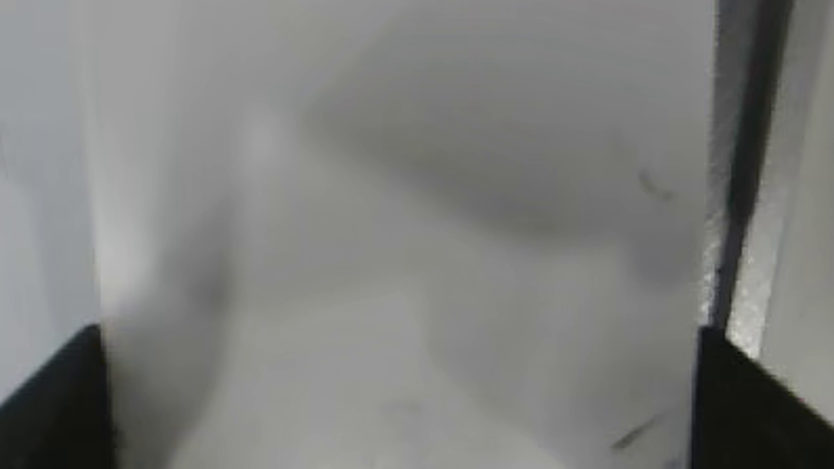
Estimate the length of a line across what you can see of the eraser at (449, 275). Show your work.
Real span ≈ 6.0 cm
Edge pixels: (99, 275), (700, 275)
Span in the image = 700 - 99 = 601 px
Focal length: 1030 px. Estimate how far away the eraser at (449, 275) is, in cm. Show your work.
Depth = focal length × real span / span in the image = 1030 × 6.0 / 601 = 10.3 cm
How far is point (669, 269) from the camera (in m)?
0.102
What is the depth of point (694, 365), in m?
0.105
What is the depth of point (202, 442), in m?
0.107
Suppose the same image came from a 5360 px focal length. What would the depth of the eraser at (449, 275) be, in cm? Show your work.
Depth = focal length × real span / span in the image = 5360 × 6.0 / 601 = 53.5 cm
